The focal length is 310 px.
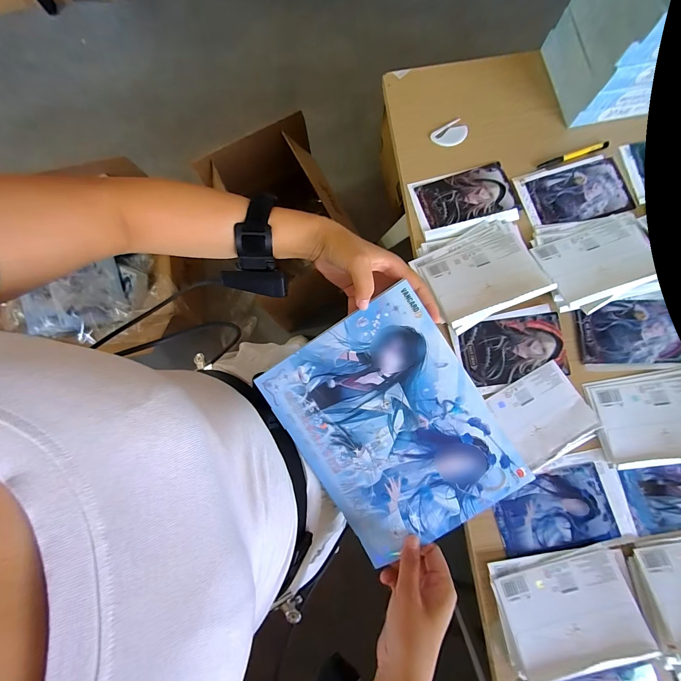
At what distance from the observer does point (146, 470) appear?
0.160 meters

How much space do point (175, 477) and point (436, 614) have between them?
10.27 inches

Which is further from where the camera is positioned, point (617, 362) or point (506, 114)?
point (506, 114)

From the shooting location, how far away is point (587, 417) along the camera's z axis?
502 mm

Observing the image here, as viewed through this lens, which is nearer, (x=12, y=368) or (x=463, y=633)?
(x=12, y=368)

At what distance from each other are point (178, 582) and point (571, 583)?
0.565m

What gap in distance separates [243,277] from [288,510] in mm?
237

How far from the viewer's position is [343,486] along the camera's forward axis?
33.3 cm

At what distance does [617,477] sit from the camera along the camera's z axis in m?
0.493

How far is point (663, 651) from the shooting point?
42.0cm

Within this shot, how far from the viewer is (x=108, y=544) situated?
0.140 meters

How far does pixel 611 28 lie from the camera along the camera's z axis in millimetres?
515

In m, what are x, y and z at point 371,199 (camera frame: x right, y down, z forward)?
(0.128, -0.584, 1.303)

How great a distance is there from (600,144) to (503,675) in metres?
0.905

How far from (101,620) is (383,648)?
0.836ft

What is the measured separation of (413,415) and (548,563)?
14.94 inches

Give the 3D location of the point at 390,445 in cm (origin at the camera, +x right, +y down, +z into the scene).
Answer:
(5.1, 10.7, 31.9)

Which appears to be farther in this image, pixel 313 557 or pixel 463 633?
pixel 463 633

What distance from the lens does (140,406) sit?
0.559 feet

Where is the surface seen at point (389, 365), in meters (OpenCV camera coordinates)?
(0.049, 0.025, 0.315)

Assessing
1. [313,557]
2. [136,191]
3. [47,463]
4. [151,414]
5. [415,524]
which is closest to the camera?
[47,463]

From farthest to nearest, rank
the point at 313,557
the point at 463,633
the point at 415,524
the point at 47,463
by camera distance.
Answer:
the point at 463,633, the point at 313,557, the point at 415,524, the point at 47,463

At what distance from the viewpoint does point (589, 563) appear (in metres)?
0.462
